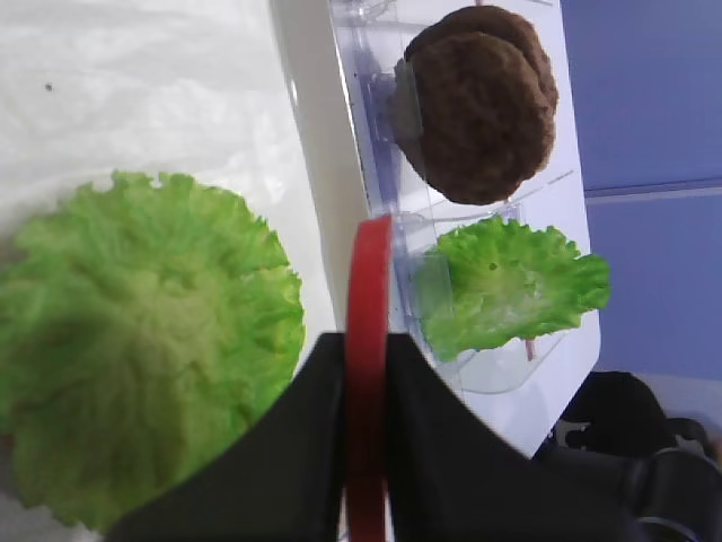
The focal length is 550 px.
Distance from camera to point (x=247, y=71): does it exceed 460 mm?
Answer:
Nope.
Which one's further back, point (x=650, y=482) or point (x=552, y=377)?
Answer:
Point (x=552, y=377) is further away.
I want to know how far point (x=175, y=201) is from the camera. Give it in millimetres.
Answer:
Close to 187 mm.
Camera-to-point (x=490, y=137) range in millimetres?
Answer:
279 mm.
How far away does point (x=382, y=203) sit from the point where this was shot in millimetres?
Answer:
Roughly 313 mm from the viewpoint.
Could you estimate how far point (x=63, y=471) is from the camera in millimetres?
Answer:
The camera is 156 mm from point (x=63, y=471).
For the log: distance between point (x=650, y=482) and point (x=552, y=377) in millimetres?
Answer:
roughly 112 mm
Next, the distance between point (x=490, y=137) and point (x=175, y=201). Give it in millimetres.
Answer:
162 mm
